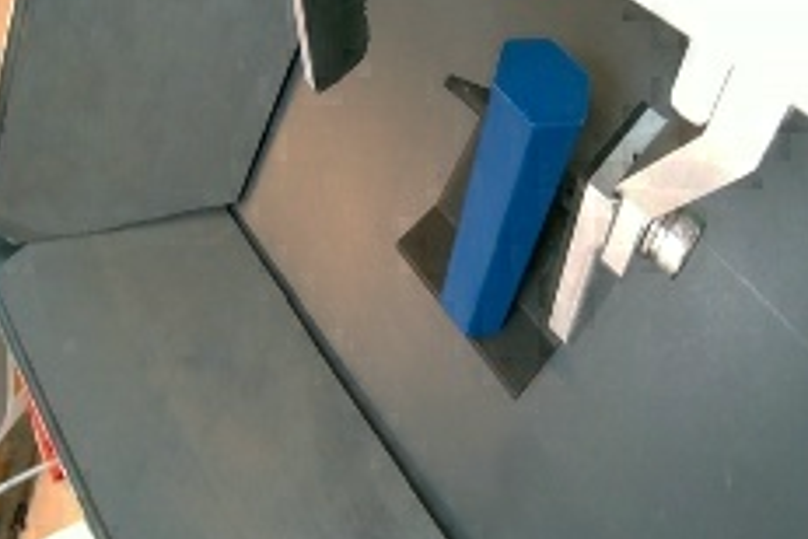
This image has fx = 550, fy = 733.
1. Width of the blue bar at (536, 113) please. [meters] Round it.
0.04 m
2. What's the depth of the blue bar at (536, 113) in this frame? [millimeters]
Maybe 250 mm.
